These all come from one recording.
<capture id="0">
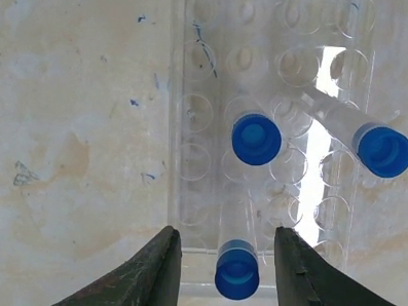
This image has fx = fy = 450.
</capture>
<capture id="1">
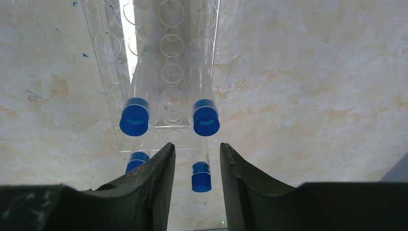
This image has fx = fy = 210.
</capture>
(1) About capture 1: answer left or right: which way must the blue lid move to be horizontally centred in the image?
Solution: Right.
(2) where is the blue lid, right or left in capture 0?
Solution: Right.
